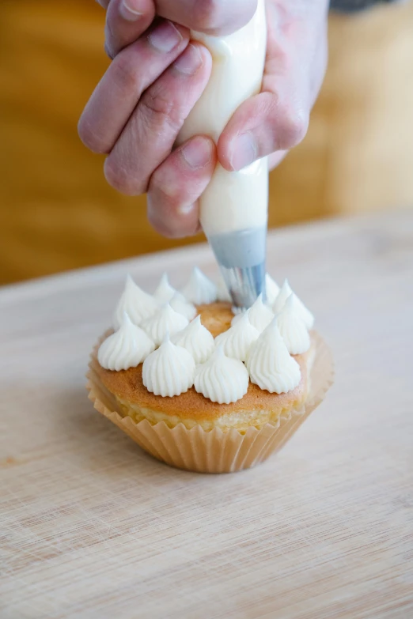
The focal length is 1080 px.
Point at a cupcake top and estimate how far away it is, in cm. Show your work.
Position in the image: (198, 348)
Opposite edges: (107, 337), (308, 345)
Apparent size = sqrt((308 - 107)^2 + (345 - 337)^2) = 201 px
Physical size: about 6.3 cm
Depth = focal length * physical size / apparent size = 1080 * 6.3 / 201 = 33.9 cm
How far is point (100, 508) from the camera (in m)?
0.329
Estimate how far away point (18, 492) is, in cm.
33.6
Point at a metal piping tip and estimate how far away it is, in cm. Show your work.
Position in the image: (242, 263)
Opposite edges: (237, 231), (248, 307)
Apparent size = sqrt((248 - 237)^2 + (307 - 231)^2) = 77 px
Physical size: about 2.5 cm
Depth = focal length * physical size / apparent size = 1080 * 2.5 / 77 = 35.1 cm
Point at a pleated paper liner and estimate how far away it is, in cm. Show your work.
Position in the image: (215, 439)
Opposite edges: (99, 411), (322, 399)
Apparent size = sqrt((322 - 99)^2 + (411 - 399)^2) = 223 px
Physical size: about 7.0 cm
Depth = focal length * physical size / apparent size = 1080 * 7.0 / 223 = 33.9 cm
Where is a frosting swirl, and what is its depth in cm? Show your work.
Position in the image: (272, 363)
Opposite edges: (263, 331), (281, 393)
Apparent size = sqrt((281 - 263)^2 + (393 - 331)^2) = 65 px
Physical size: about 2.0 cm
Depth = focal length * physical size / apparent size = 1080 * 2.0 / 65 = 33.2 cm
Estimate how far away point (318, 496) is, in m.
0.334
